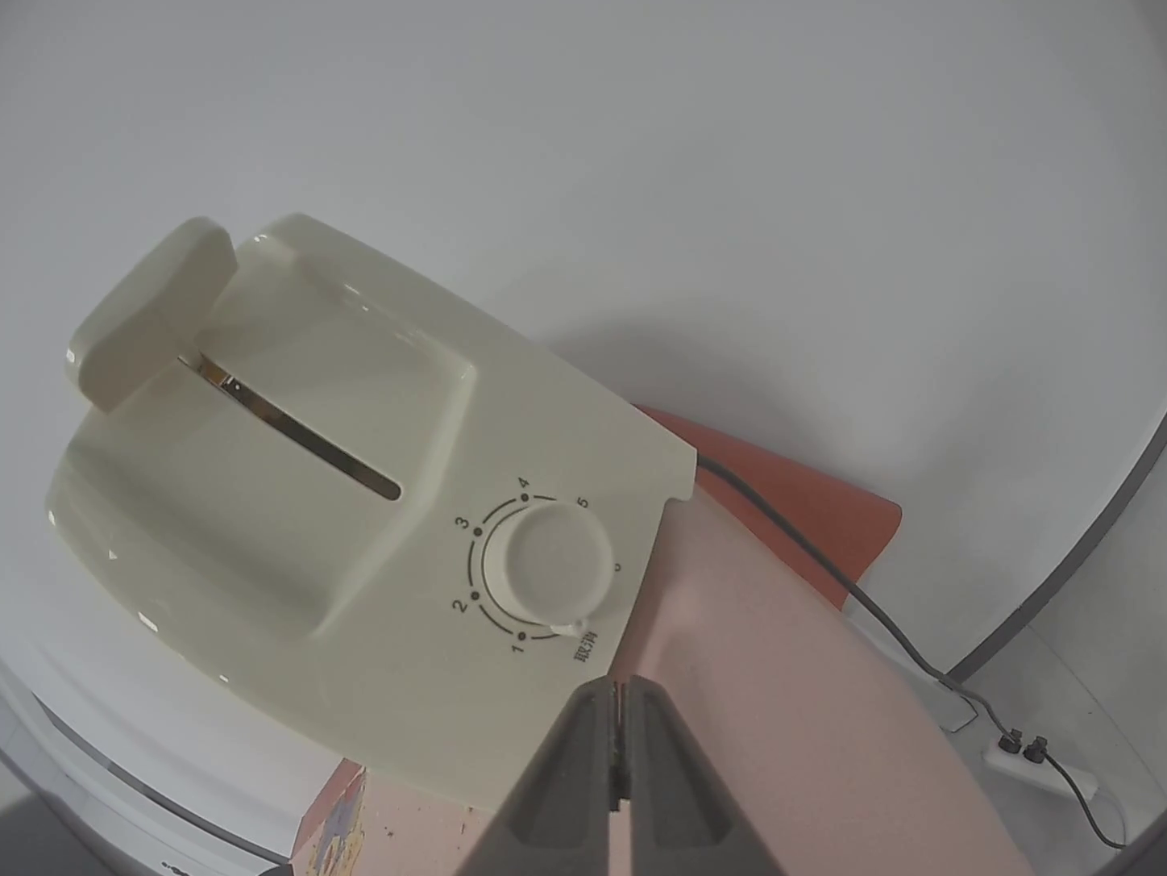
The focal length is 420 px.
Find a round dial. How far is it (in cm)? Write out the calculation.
Pixel: (546, 556)
Edge pixels: (486, 543), (610, 581)
Size in the image = sqrt((610 - 486)**2 + (581 - 543)**2) = 130 px
Actual size ~ 2.9 cm
Distance from the camera = focal length * actual size / size in the image = 420 * 2.9 / 130 = 9.4 cm
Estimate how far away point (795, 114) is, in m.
0.196
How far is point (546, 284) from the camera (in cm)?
24.0
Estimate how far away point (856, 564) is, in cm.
31.3
